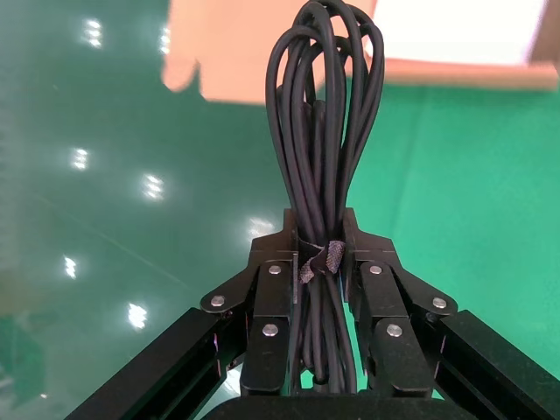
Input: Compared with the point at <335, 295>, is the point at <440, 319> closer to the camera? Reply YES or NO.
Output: YES
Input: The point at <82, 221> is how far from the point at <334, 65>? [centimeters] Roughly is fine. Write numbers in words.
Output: seventy centimetres
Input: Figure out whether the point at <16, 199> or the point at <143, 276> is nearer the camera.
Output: the point at <143, 276>
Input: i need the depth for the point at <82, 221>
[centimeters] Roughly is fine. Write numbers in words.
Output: seventy-two centimetres
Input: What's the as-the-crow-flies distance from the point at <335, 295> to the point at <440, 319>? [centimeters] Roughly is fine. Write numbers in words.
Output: five centimetres
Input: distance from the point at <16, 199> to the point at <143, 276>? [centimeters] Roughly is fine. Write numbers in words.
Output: forty-six centimetres
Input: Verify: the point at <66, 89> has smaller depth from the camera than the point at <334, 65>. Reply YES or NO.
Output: NO
